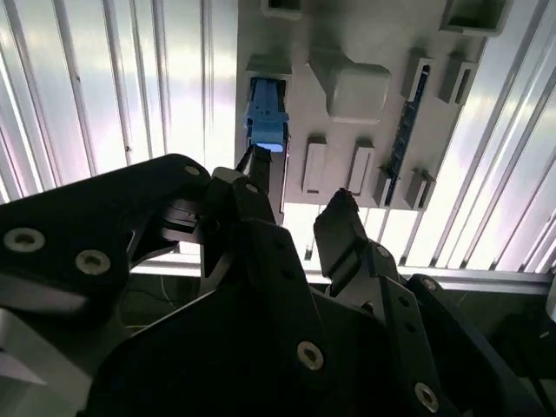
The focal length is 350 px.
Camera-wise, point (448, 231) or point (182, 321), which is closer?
point (182, 321)
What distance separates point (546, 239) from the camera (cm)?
41.6
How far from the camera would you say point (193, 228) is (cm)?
10.9
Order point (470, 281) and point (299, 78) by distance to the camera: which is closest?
point (299, 78)
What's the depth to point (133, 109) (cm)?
32.7
